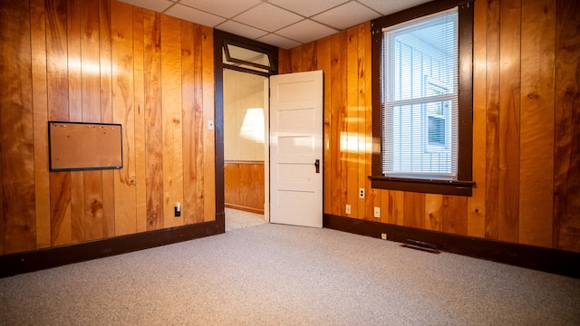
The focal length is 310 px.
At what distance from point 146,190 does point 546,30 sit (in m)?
4.22

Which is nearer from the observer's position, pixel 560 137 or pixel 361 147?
pixel 560 137

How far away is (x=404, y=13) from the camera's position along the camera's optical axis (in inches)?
140

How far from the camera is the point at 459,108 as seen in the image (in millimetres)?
3168

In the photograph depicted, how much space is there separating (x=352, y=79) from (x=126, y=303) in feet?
11.5

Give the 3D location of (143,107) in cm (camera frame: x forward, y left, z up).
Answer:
(350, 166, 63)

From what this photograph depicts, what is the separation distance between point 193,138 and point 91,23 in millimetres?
1564

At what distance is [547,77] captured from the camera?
2.67 m

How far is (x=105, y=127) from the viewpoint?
323 centimetres

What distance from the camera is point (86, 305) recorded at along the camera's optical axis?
2127 millimetres

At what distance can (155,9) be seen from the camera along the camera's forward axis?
349cm

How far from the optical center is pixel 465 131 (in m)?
3.14

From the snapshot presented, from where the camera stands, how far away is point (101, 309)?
6.82 feet

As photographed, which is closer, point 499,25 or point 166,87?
point 499,25

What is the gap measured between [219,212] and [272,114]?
1.69 m

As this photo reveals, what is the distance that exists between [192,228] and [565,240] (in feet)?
12.4

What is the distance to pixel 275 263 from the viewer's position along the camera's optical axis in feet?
9.67

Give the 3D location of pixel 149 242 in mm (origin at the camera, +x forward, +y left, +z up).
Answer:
(3533, 1613, -908)

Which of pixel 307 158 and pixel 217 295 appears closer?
pixel 217 295

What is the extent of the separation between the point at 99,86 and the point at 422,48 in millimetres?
3513

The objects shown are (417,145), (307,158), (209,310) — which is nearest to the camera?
(209,310)

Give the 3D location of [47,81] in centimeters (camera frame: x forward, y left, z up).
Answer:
(289, 227, 76)

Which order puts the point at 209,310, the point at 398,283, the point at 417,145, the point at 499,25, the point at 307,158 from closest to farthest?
the point at 209,310 → the point at 398,283 → the point at 499,25 → the point at 417,145 → the point at 307,158
